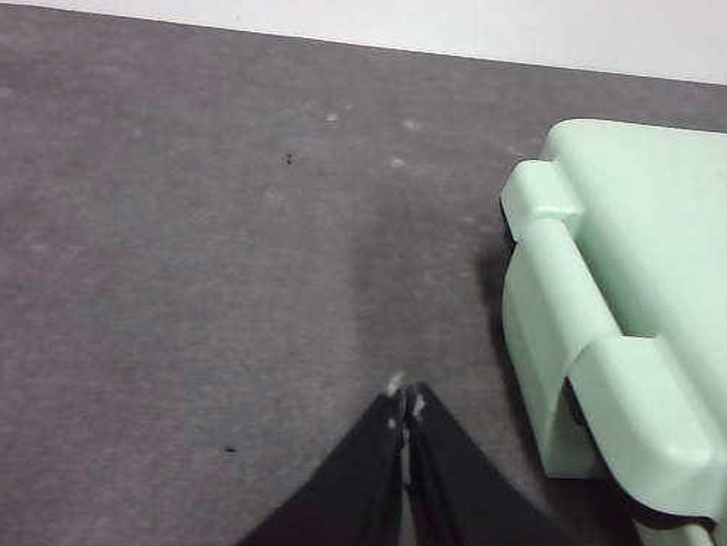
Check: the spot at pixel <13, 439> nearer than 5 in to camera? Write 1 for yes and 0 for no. 0
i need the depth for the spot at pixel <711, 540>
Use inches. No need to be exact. I'd estimate 7 in.
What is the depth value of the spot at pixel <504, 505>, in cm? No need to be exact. Maybe 8 cm.
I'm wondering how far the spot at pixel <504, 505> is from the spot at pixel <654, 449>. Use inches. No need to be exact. About 5 in, straight-line.
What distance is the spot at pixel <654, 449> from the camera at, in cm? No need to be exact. Close to 18 cm.
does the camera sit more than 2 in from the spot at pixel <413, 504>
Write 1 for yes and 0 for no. 1
